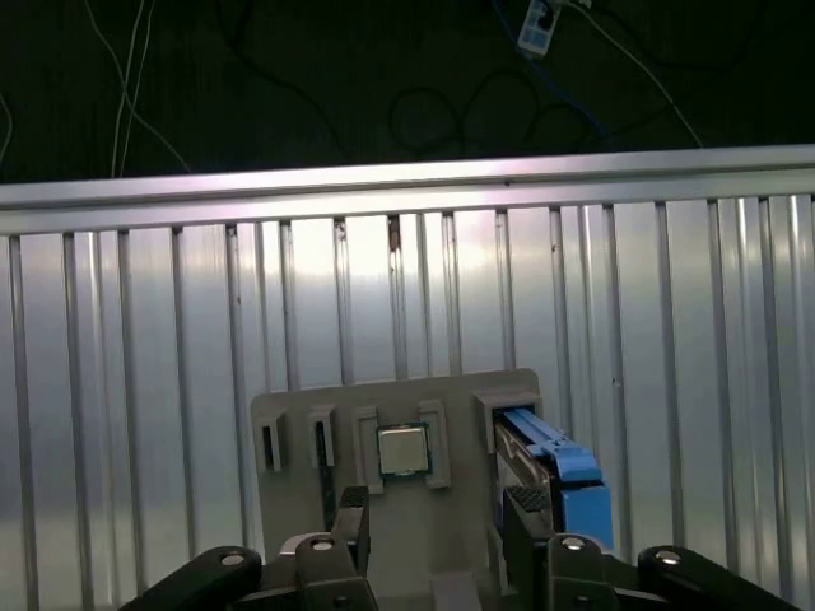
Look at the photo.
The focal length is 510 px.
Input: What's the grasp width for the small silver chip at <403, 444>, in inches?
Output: approximately 1.3 in
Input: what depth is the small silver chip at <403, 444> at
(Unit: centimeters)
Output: approximately 34.9 cm
